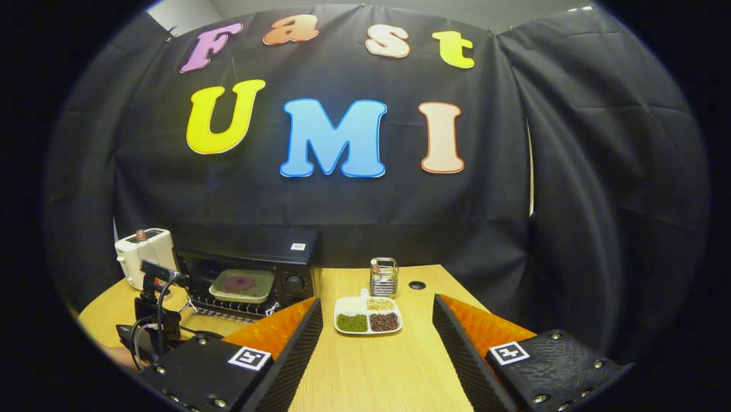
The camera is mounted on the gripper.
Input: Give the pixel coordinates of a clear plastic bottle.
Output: Clear plastic bottle not found
Input: oven visible? Yes or no?
Output: Yes
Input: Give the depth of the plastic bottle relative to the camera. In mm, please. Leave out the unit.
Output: Not in frame
